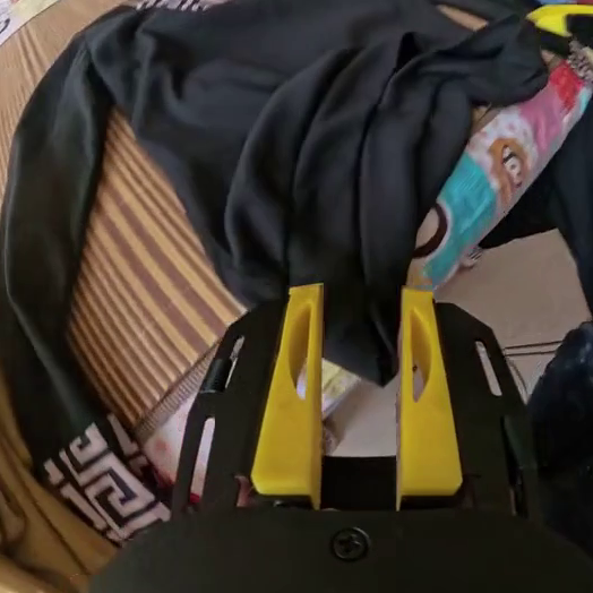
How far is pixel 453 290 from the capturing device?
35.60 inches

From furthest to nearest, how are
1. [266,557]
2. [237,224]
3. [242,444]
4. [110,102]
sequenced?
[110,102]
[237,224]
[242,444]
[266,557]

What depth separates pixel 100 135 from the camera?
26.8cm

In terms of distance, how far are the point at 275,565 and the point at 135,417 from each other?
0.663 feet

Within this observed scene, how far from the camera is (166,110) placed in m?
0.258

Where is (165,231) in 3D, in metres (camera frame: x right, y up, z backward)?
(-0.104, 0.050, -0.243)

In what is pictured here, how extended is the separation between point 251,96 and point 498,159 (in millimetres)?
235

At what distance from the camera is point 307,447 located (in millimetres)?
69

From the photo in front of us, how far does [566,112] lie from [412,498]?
1.644 feet

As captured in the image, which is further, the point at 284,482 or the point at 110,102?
the point at 110,102

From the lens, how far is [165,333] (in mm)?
222

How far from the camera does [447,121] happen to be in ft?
0.766

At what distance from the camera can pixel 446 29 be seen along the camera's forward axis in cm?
27.2

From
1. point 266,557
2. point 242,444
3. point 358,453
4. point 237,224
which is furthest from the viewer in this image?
point 358,453

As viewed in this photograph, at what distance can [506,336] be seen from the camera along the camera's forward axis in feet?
2.759

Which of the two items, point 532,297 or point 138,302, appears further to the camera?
point 532,297

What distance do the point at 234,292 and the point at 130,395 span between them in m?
0.107

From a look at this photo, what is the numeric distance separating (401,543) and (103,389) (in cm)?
23.6

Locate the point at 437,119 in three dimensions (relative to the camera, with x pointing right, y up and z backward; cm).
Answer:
(11.6, 15.6, -23.4)

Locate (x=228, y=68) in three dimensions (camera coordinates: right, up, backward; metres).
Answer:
(-0.073, 0.207, -0.253)

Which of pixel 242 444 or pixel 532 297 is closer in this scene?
pixel 242 444

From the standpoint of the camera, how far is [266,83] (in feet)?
0.803

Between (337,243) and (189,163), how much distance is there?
13.4 centimetres
